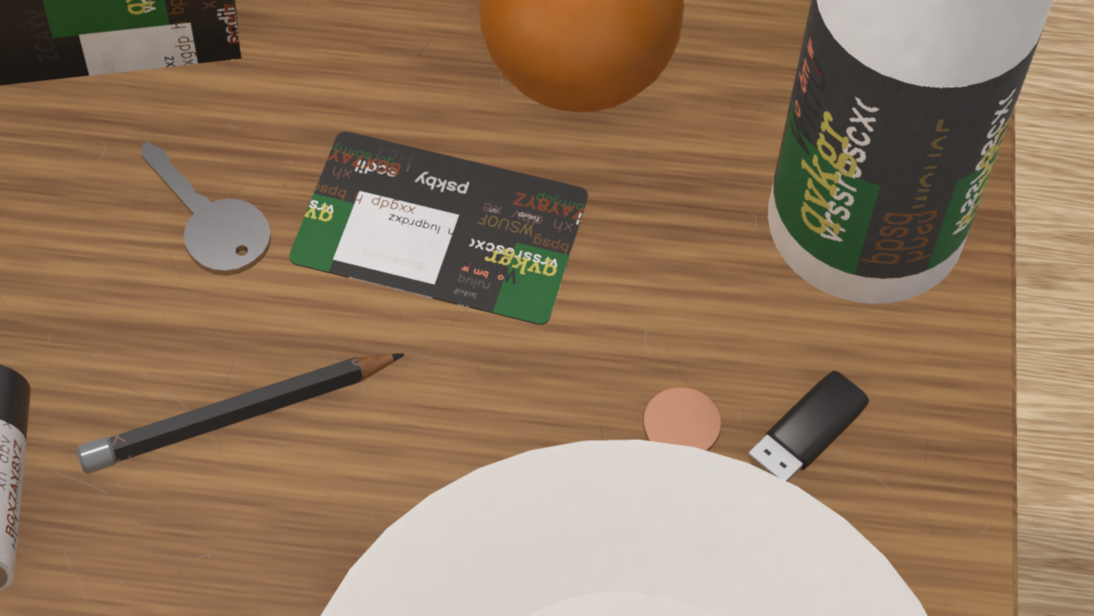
how far the coin at (682, 418) from the key at (214, 222)
Report lengths in cm. Leave out the unit.

16.3

How wide must the gripper open to fit around the plug? Report lengths in cm. Leave out the unit.

1.6

how far is it the card at (440, 228) to the plug at (809, 427)
Report lengths in cm. Leave out the unit.

13.6

How long is the card, measured along its longest visible side? Report lengths in cm. Leave out the unit.

8.6

How much is the width of the coin? Report lengths in cm. Leave out the unit.

2.3

